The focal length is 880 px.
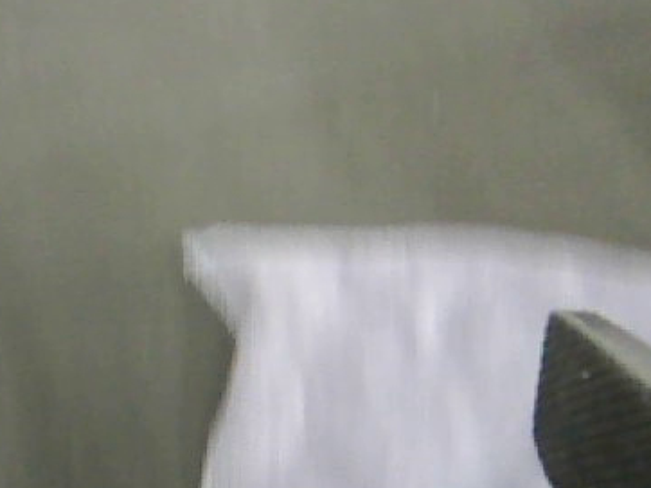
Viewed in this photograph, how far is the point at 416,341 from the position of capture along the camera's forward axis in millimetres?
392

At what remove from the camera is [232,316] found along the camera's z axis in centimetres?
38.0

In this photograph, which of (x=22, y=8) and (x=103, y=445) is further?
(x=22, y=8)

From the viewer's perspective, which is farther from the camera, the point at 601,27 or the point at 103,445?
the point at 601,27

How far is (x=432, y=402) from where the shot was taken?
37.8 centimetres

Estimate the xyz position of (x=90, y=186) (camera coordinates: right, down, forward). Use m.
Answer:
(-0.108, -0.026, 0.402)

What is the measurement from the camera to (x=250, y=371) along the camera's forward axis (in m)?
0.36

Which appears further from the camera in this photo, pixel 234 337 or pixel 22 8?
pixel 22 8

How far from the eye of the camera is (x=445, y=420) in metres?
0.38

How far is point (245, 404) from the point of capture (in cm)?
35.7

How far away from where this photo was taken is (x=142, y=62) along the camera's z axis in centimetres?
45.2

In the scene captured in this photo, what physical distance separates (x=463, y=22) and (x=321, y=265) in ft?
0.65

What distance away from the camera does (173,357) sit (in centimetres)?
36.5

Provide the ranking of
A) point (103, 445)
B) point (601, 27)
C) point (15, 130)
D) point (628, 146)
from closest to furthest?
point (103, 445) < point (15, 130) < point (628, 146) < point (601, 27)

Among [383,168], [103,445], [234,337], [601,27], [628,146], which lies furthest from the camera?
[601,27]

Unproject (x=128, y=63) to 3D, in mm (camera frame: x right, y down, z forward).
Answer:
(-102, -93, 449)

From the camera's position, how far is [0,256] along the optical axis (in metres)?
0.37

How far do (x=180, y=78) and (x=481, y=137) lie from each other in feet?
0.52

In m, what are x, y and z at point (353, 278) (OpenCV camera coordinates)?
(0.012, 0.015, 0.401)

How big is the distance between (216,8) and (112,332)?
209 mm

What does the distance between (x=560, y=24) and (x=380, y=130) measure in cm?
14.9

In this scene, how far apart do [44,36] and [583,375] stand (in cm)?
39.9
